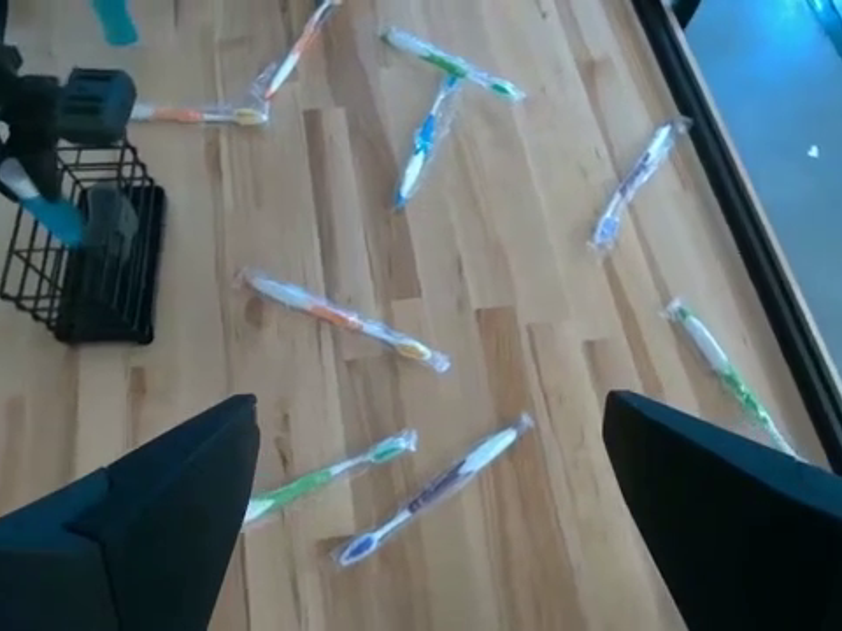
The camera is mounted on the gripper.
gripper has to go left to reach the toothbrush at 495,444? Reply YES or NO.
NO
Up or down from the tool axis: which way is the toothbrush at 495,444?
down
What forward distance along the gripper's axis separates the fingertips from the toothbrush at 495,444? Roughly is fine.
31 cm
